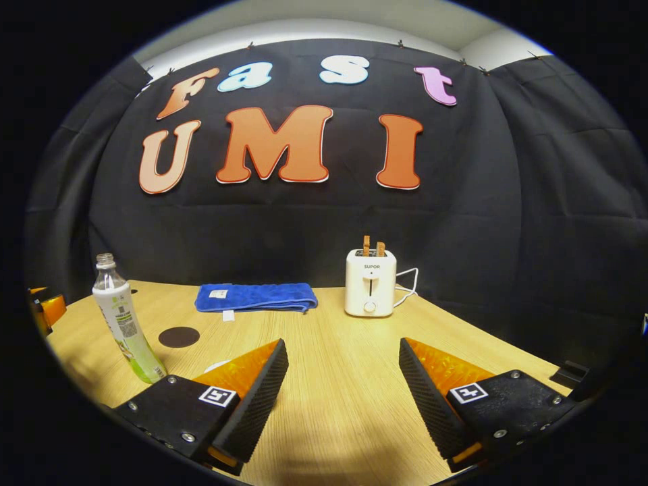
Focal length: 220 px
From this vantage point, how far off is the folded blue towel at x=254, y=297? Close to 604 millimetres.
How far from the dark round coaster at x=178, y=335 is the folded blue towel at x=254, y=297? roughly 279 millimetres
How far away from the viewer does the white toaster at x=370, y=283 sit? I'd estimate 519 millimetres.
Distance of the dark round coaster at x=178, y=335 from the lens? It's roughly 355 millimetres from the lens.
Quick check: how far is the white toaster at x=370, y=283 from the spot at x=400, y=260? 342 millimetres or so.
